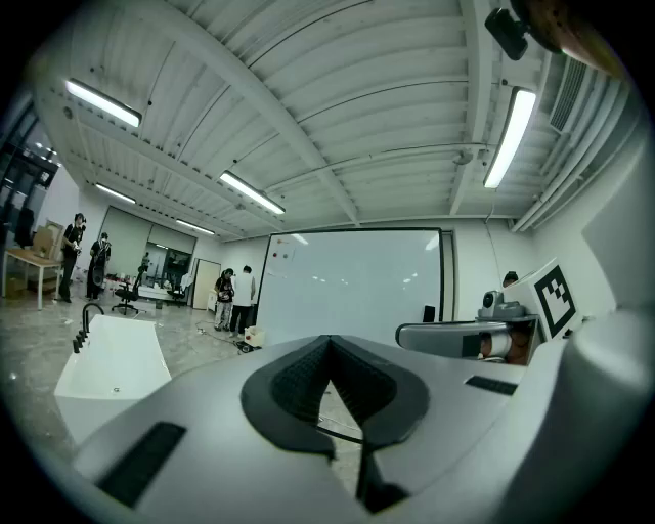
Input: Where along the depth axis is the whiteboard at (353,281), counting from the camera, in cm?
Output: 90.9 cm
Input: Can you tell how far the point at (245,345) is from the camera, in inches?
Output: 104.0 in
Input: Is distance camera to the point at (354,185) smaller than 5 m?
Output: Yes
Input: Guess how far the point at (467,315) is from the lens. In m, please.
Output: 1.999 m
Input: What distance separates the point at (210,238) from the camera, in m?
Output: 5.019 m
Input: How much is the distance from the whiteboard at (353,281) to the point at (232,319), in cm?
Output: 355.0 cm
